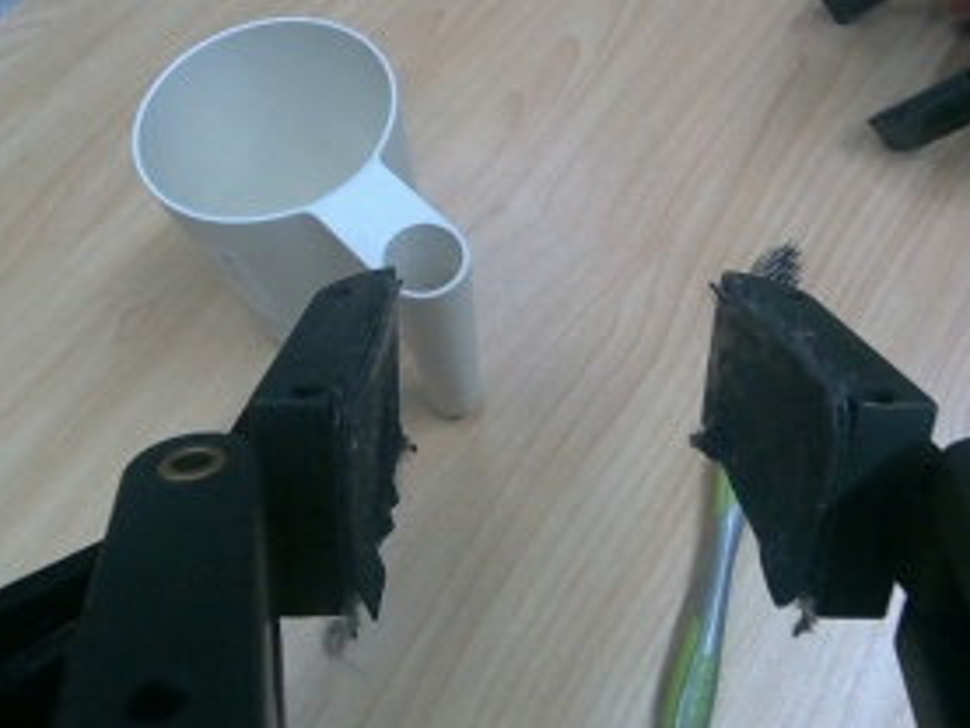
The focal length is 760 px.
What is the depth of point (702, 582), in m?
0.235
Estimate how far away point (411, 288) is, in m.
0.200
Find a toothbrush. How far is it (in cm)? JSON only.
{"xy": [695, 673], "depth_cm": 21.9}
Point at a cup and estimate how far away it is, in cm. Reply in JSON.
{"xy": [267, 138], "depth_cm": 25.8}
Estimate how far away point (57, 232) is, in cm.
31.6
